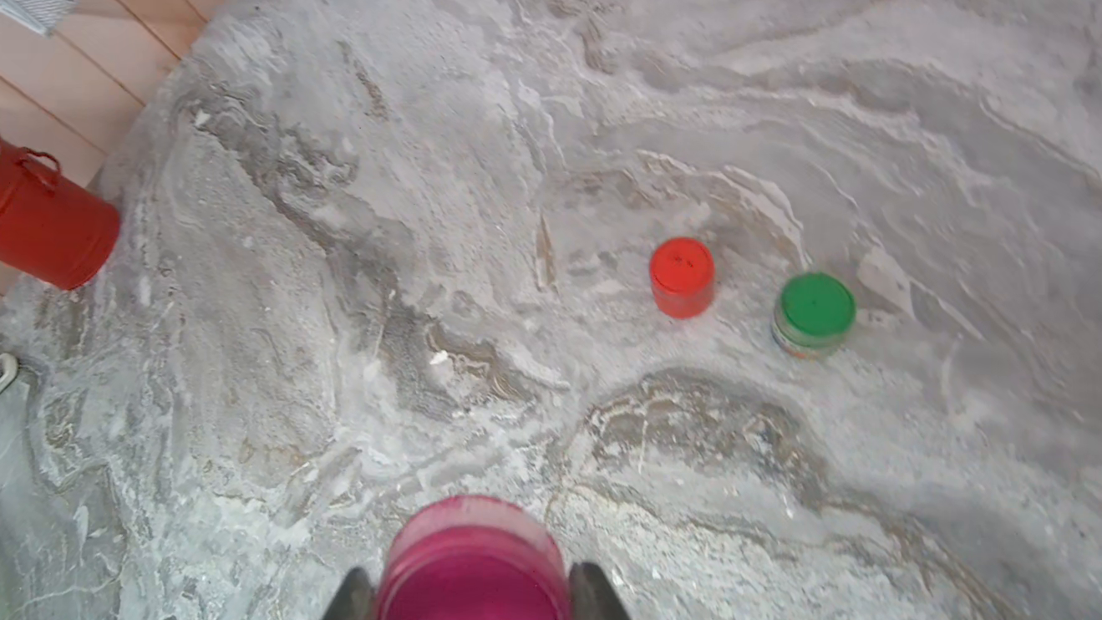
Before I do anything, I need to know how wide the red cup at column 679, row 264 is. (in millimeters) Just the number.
32
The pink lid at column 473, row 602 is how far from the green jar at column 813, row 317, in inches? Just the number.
9.7
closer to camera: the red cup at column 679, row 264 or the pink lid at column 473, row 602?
pink lid
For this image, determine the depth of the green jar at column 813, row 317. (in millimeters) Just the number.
267
